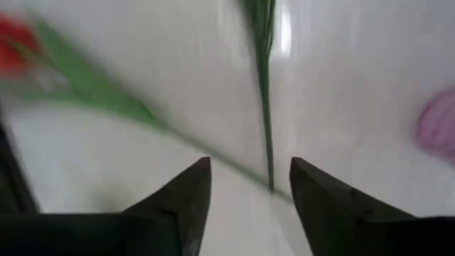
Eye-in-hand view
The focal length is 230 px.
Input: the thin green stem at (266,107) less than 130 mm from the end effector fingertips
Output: Yep
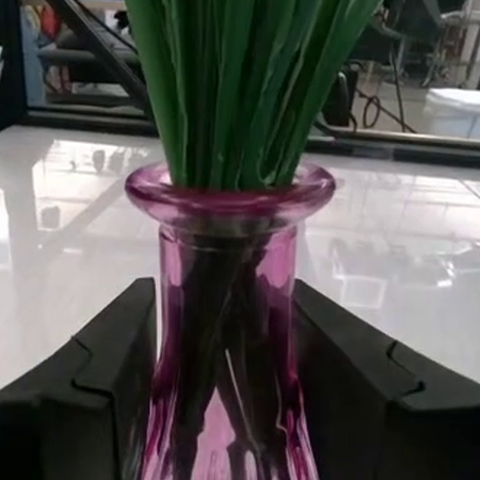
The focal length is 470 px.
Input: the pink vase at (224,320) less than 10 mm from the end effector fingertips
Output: Nope
